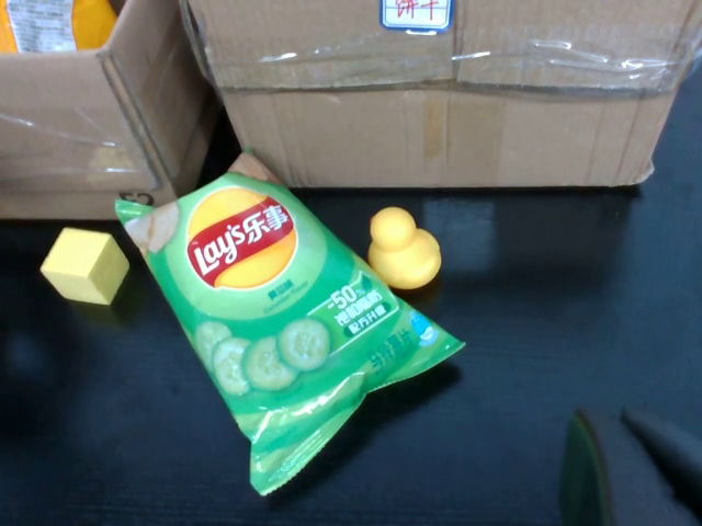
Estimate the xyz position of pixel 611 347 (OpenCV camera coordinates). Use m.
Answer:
(0.156, 0.042, 0.399)

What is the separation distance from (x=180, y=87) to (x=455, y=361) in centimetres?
26.3

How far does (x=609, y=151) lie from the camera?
43.5 cm

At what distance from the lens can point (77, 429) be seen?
0.404 meters

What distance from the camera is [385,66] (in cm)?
38.9

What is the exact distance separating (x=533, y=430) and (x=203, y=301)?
0.199m

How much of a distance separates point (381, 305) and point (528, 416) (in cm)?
10.5

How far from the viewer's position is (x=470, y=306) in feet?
1.392

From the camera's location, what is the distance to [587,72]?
37.5 centimetres

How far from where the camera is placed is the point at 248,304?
14.66 inches

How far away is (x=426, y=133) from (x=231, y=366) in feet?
0.651

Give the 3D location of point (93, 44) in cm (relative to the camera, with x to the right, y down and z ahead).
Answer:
(-19.5, -17.9, 51.2)

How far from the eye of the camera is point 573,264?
1.426 feet

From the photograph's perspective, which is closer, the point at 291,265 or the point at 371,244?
the point at 291,265

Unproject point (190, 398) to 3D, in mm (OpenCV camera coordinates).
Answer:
(-97, 74, 408)

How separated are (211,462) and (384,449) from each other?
100 mm

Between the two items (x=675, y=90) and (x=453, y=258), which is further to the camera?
(x=453, y=258)

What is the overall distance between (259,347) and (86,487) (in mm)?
130

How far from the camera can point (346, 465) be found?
374mm

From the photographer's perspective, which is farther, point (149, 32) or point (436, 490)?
point (149, 32)

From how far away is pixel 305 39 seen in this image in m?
0.380
